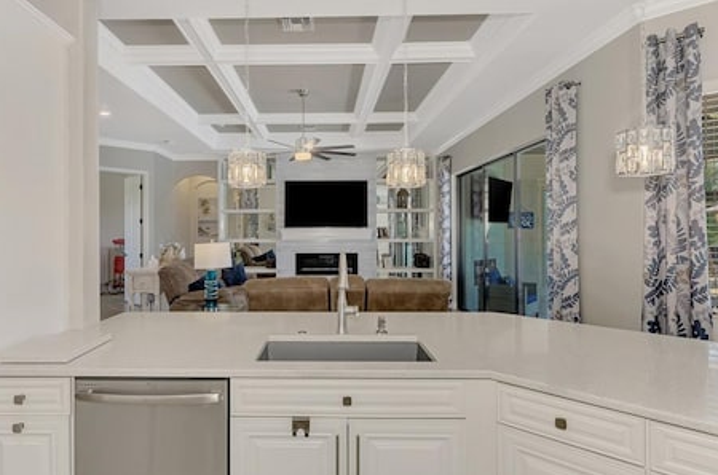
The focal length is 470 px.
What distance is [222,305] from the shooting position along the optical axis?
5417mm

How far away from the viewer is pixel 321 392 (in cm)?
173

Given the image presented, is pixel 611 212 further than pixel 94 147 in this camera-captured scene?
Yes

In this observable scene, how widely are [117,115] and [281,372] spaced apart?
4707 millimetres

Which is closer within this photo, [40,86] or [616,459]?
[616,459]

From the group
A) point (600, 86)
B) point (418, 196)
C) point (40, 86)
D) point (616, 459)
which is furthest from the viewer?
point (418, 196)

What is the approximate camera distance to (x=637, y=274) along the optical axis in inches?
127

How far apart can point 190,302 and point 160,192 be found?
3104 mm

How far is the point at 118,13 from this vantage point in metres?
2.77

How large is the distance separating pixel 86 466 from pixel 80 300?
0.84 m

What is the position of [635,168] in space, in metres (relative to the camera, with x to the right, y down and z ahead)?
(1.17, -0.30, 2.12)

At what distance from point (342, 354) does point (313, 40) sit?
112 inches

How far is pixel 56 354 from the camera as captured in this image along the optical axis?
172cm

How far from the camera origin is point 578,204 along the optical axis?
3.70 m

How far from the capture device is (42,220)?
6.49 feet

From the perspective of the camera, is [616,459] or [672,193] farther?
[672,193]

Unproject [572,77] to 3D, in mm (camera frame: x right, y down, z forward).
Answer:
(1650, -1265, 3817)

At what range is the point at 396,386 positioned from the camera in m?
1.75

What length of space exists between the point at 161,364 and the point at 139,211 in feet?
22.0

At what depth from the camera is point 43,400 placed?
163 centimetres

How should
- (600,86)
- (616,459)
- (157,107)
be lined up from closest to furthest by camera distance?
(616,459) → (600,86) → (157,107)

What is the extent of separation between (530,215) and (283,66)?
115 inches

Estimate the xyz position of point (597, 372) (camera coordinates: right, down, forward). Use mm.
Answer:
(836, 475, 1772)
